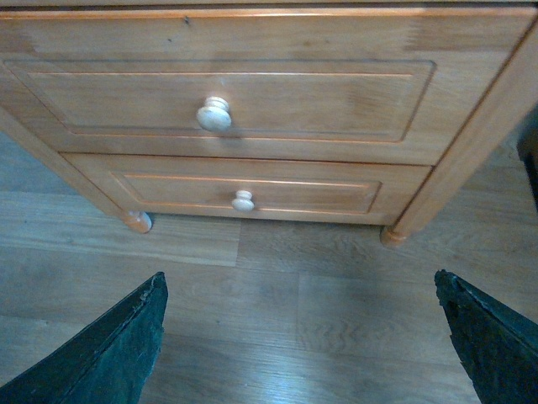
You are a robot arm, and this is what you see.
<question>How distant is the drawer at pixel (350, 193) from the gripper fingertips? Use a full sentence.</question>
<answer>The separation between the fingertips and the drawer at pixel (350, 193) measures 28.7 centimeters.</answer>
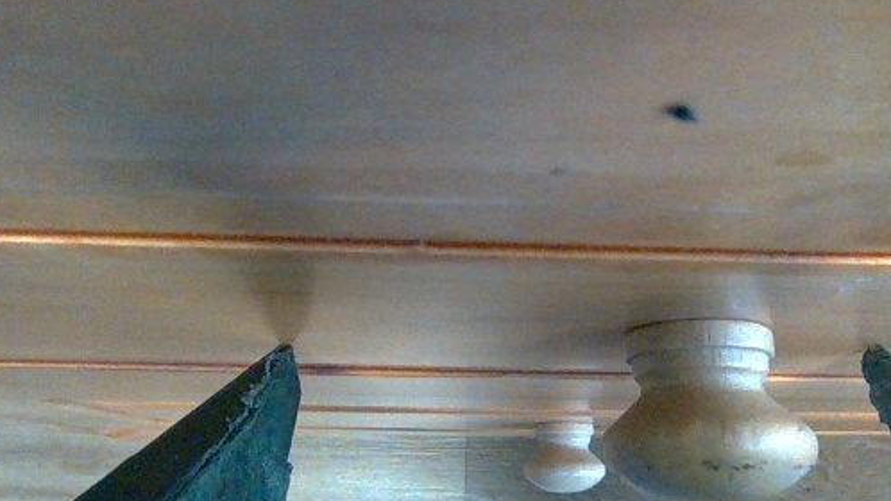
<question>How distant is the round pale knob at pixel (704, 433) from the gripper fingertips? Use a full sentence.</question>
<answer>The separation between the fingertips and the round pale knob at pixel (704, 433) measures 2.5 centimeters.</answer>
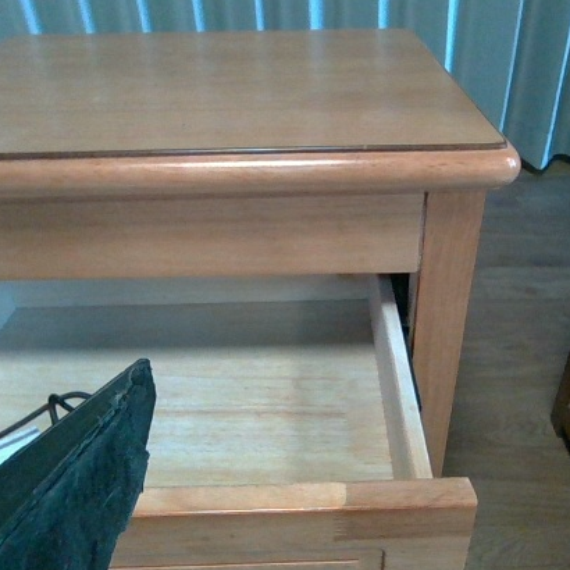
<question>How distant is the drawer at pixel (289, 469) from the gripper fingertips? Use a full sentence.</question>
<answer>The separation between the fingertips and the drawer at pixel (289, 469) measures 30.0 centimeters.</answer>
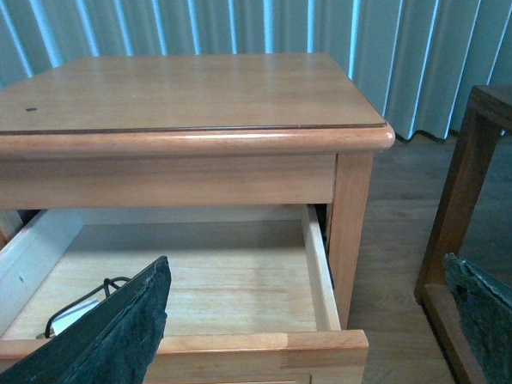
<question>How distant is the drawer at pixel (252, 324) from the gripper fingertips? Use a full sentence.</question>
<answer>The separation between the fingertips and the drawer at pixel (252, 324) measures 30.0 centimeters.</answer>
